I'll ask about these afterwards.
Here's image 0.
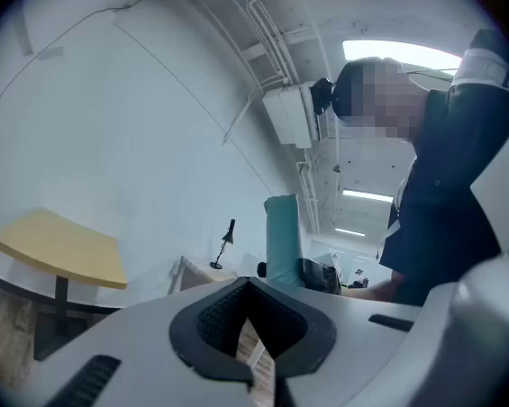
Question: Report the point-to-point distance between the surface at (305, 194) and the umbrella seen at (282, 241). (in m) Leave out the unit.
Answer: 3.44

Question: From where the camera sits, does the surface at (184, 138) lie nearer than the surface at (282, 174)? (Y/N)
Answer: Y.

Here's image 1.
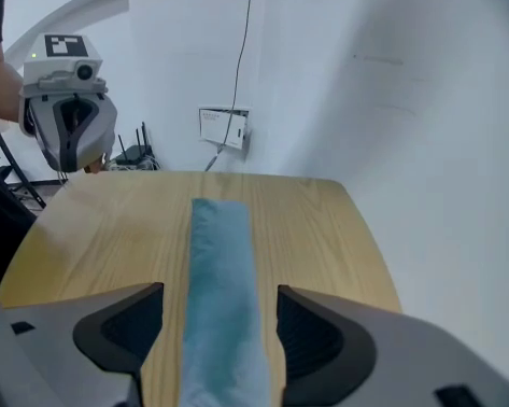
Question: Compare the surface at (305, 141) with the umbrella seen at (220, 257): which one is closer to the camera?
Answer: umbrella seen at (220, 257)

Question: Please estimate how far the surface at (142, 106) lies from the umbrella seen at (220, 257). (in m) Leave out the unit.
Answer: 1.12

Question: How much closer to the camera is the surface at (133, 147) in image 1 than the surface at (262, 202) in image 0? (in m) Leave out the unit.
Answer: 1.45

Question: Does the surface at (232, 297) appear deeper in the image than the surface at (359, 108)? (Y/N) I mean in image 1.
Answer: N.

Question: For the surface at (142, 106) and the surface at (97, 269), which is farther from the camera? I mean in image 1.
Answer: surface at (142, 106)

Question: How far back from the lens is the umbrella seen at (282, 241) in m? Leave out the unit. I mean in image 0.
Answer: 0.22

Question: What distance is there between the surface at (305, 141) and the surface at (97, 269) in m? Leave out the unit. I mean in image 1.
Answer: 0.57

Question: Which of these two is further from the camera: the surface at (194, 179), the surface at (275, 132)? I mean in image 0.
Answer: surface at (275, 132)

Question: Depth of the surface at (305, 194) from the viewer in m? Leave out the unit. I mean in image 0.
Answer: 3.40

